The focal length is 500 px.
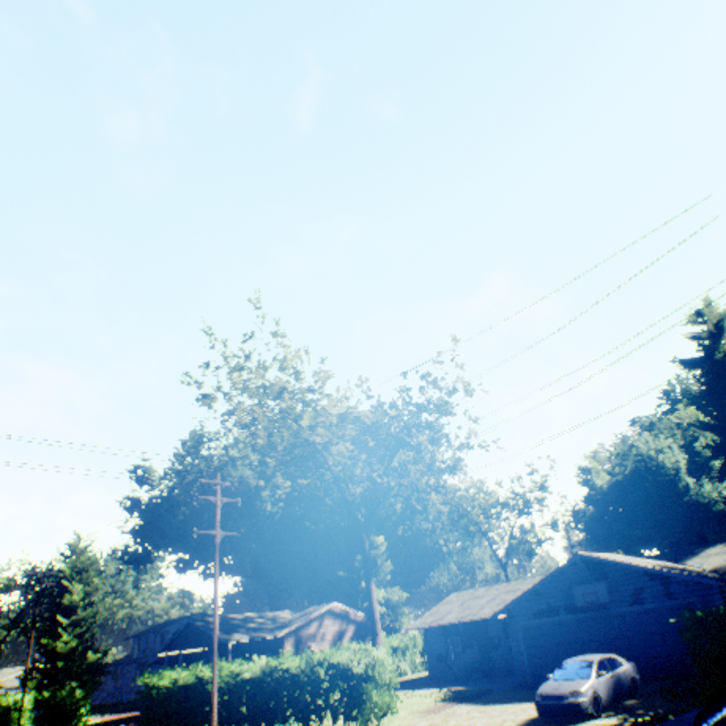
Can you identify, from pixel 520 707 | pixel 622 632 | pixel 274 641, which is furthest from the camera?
pixel 274 641

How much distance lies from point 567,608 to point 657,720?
11.1 meters

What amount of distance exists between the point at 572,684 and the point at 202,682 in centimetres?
2068

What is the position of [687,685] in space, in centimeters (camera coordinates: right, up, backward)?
(1213, -1215, -1639)

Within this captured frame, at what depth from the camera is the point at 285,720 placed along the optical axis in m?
21.4

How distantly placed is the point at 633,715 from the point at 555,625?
9.93 metres

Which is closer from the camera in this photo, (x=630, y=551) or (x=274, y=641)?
(x=274, y=641)

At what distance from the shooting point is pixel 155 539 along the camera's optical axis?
75.4m

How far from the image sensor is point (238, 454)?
240 ft

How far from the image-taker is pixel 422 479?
141ft

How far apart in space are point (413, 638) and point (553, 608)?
21.7 meters

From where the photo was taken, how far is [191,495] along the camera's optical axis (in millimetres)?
68787

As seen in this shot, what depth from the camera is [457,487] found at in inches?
1998

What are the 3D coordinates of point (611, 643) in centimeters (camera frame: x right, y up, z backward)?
(1158, -1314, -2097)

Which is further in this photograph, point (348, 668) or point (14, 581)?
point (14, 581)

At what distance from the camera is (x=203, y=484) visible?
71890 millimetres

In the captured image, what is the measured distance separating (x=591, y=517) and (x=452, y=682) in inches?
1435

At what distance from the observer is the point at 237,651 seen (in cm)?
4421

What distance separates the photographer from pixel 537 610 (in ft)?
78.4

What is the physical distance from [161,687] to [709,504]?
152 feet

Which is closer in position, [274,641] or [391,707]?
[391,707]

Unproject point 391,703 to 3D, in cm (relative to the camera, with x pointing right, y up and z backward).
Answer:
(113, -1353, -1845)

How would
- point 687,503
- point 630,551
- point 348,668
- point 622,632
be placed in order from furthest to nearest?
point 630,551 → point 687,503 → point 622,632 → point 348,668
